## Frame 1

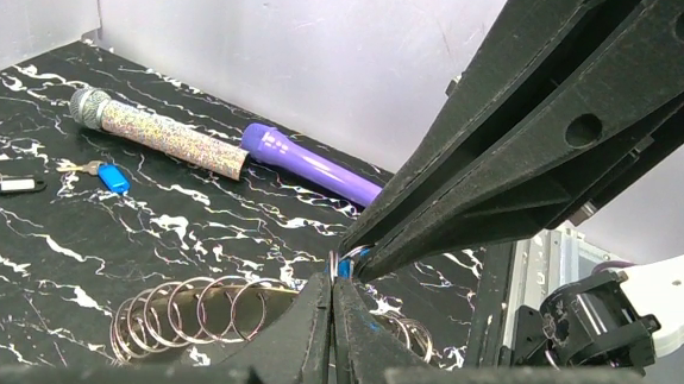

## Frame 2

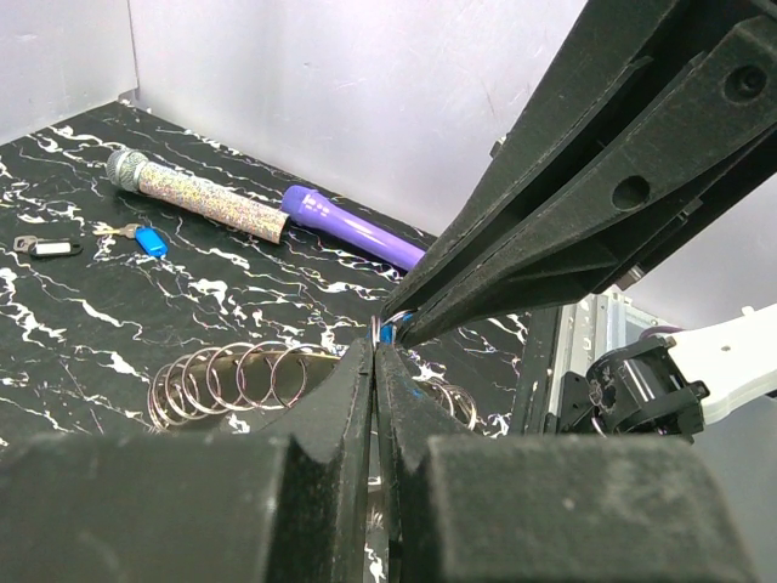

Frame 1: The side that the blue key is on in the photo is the left.
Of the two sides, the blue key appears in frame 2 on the left.
